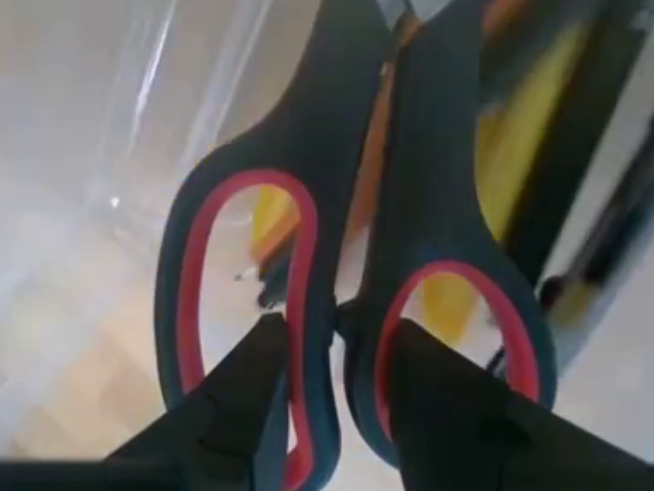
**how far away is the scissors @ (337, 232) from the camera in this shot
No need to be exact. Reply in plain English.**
From where the picture was taken, the scissors @ (337, 232) are about 10 cm away.

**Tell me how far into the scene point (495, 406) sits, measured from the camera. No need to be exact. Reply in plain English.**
The photo places point (495, 406) at a depth of 7 cm.

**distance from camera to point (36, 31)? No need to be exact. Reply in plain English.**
In this image, the depth of point (36, 31) is roughly 20 cm.

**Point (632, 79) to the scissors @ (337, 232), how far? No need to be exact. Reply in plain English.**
Point (632, 79) and the scissors @ (337, 232) are 9 cm apart.

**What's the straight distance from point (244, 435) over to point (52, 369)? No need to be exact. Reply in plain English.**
The 3D distance between point (244, 435) and point (52, 369) comes to 26 cm.

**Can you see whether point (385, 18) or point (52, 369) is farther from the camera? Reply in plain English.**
Of point (385, 18) and point (52, 369), the more distant from the viewpoint is point (52, 369).

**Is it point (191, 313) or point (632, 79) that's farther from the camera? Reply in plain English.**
Comparing how far point (191, 313) and point (632, 79) are from the camera, the farther is point (632, 79).

